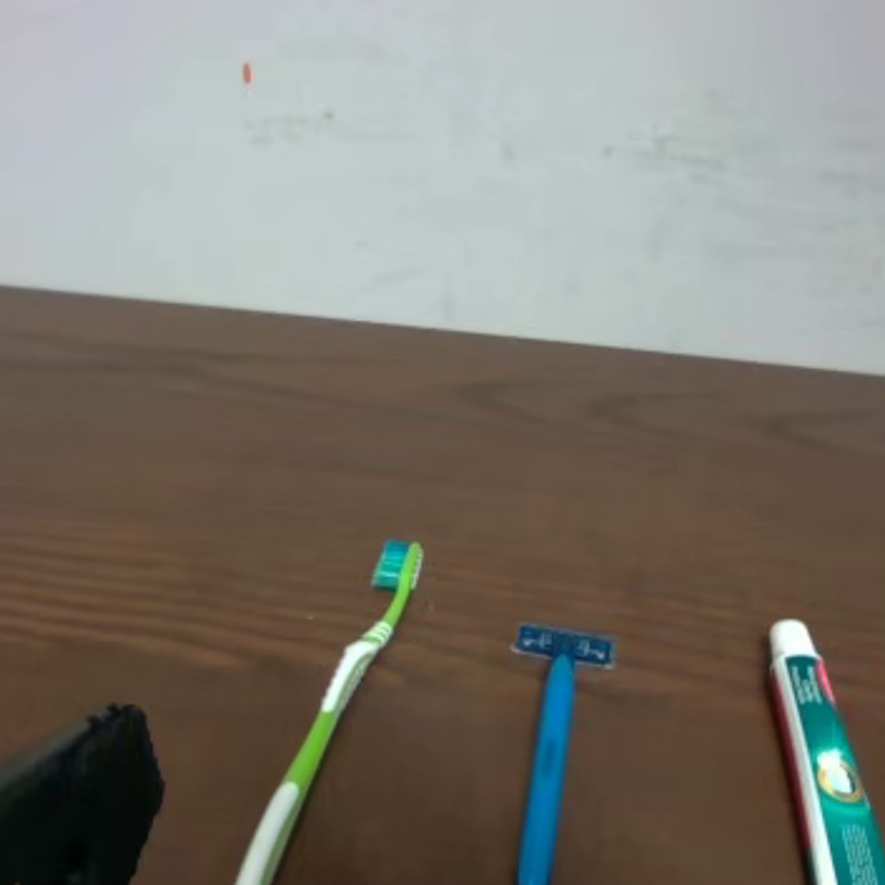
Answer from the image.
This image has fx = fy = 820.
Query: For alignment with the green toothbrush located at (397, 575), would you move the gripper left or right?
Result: Left
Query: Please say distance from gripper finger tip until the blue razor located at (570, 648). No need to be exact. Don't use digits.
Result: Two hundred forty-two millimetres
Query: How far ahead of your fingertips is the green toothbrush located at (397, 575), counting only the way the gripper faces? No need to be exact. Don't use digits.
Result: Two hundred twenty-eight millimetres
